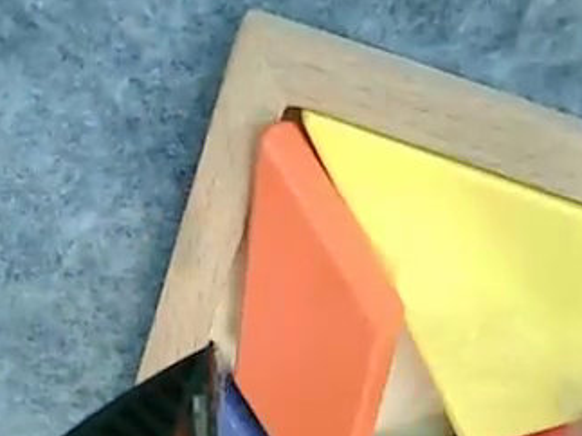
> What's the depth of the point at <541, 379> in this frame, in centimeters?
14.1cm
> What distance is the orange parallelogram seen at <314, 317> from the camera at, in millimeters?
131mm
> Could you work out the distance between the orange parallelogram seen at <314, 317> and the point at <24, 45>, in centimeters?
6.4cm
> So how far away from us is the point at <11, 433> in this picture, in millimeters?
159mm
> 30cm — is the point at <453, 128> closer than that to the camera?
Yes
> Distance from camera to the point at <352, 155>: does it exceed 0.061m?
Yes
